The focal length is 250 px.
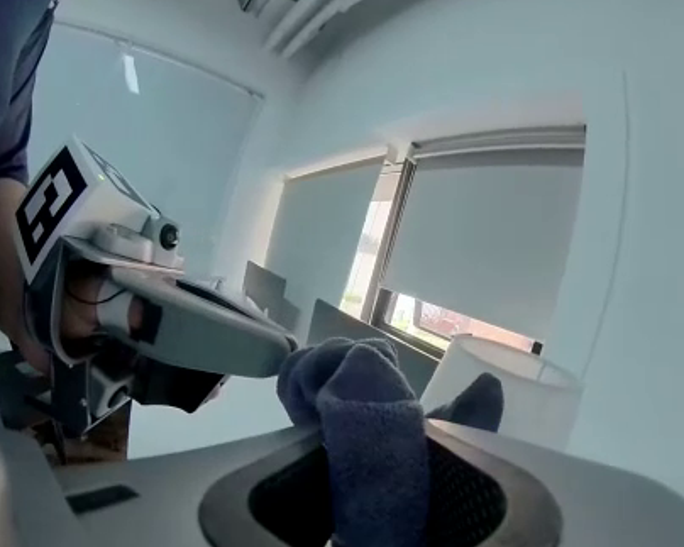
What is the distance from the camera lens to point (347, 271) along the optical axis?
1195mm

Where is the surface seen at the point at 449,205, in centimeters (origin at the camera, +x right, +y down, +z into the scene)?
(38.9, -25.8, 88.0)

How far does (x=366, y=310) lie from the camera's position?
3.866 feet

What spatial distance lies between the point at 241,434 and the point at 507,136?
1145 millimetres

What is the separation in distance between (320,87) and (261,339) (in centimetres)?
209.7

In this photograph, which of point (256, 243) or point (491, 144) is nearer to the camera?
point (491, 144)

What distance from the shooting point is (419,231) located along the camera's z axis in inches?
38.63

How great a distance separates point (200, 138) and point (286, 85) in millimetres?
826

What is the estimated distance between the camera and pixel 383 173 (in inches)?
48.81

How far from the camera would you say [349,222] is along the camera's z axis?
127.0cm

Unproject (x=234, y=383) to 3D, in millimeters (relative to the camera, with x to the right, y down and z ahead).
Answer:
(-322, 311, 699)

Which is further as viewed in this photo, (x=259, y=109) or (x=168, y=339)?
(x=259, y=109)

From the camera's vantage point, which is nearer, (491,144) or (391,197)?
(491,144)

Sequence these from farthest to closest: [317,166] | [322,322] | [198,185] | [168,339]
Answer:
[198,185]
[317,166]
[322,322]
[168,339]

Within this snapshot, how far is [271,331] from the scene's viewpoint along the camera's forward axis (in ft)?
0.42

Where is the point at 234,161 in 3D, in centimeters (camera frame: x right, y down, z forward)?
(-86.9, -88.6, 196.7)

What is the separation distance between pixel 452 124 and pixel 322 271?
918mm

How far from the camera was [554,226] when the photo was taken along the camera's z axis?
56.1 cm

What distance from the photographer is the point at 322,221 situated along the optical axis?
1.49 metres

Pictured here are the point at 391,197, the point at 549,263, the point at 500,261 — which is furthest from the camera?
the point at 391,197

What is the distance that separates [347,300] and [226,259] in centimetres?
131.6

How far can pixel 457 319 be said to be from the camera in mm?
1087

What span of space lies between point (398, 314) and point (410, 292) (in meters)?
0.32
